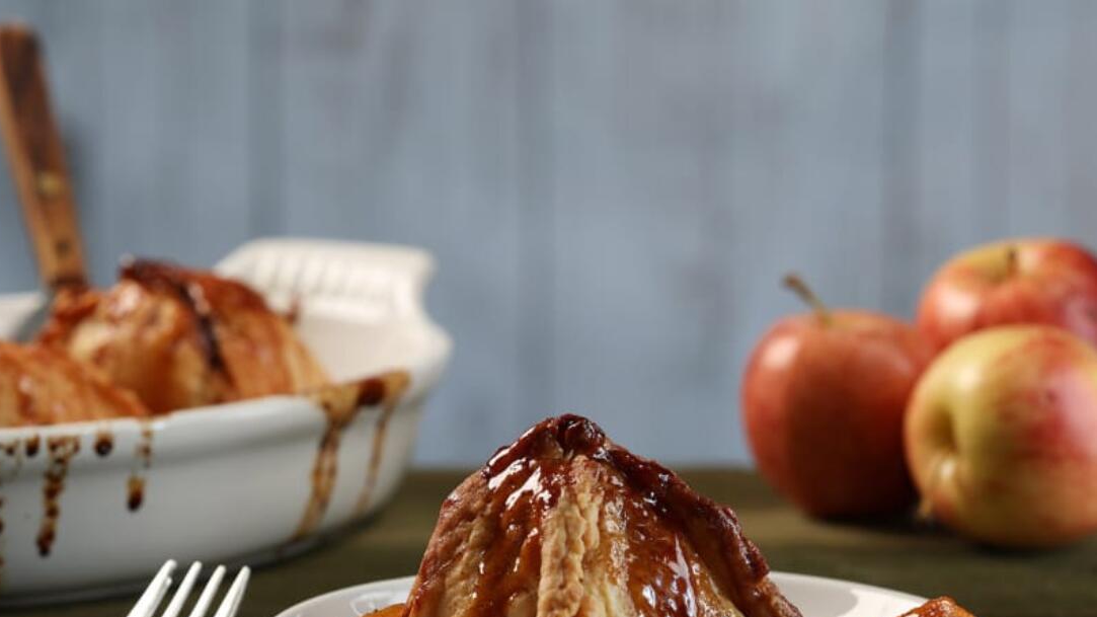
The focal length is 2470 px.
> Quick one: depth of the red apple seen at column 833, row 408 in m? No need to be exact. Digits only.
0.93
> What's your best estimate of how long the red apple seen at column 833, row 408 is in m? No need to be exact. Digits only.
0.09
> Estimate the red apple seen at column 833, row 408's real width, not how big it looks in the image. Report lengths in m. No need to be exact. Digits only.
0.06
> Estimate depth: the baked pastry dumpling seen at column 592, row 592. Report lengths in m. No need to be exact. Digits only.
0.54
